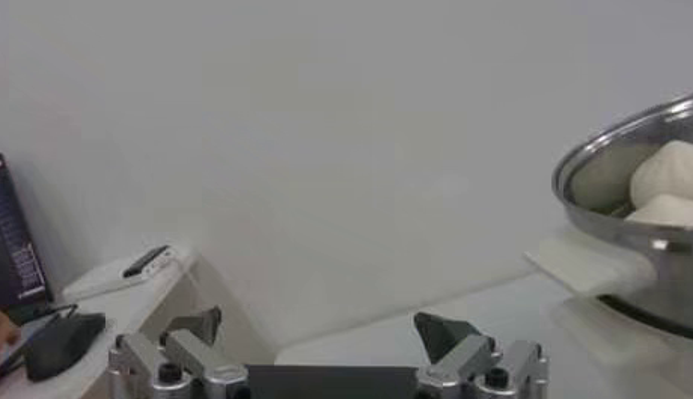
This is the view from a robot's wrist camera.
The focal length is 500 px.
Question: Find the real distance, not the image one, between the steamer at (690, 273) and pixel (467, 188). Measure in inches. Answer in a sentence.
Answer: The actual distance between the steamer at (690, 273) and pixel (467, 188) is close to 16.2 inches.

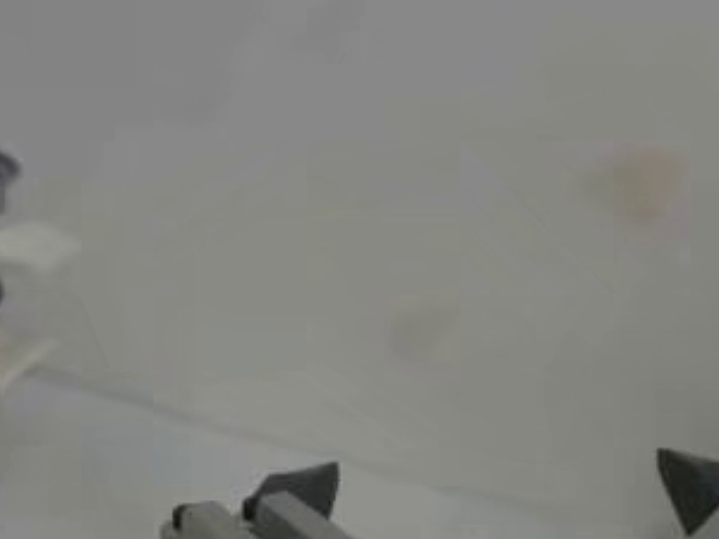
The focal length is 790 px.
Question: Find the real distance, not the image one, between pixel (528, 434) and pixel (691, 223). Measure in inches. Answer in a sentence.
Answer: The actual distance between pixel (528, 434) and pixel (691, 223) is close to 9.6 inches.

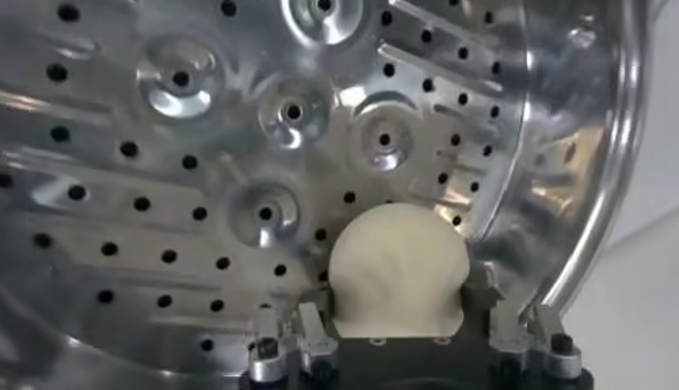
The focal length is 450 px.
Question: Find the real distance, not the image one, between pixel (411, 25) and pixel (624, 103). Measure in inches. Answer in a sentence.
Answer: The actual distance between pixel (411, 25) and pixel (624, 103) is close to 4.3 inches.

